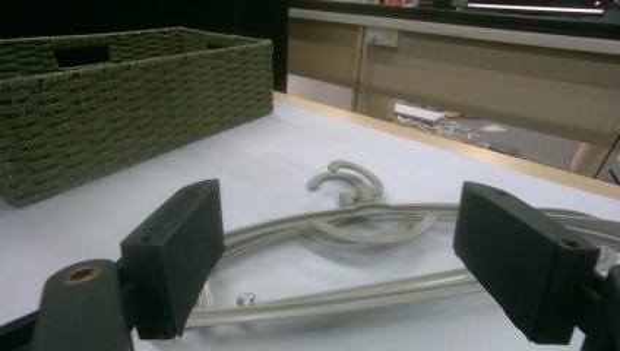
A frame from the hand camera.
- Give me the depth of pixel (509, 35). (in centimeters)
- Roughly 132.5 centimeters.
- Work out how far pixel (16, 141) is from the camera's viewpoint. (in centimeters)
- 30.4 centimeters from the camera.
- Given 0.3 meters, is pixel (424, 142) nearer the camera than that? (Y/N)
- N.
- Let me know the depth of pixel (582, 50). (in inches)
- Roughly 48.2 inches from the viewpoint.
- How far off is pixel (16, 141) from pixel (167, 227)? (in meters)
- Just about 0.346 meters.
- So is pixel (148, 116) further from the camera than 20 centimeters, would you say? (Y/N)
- Y.
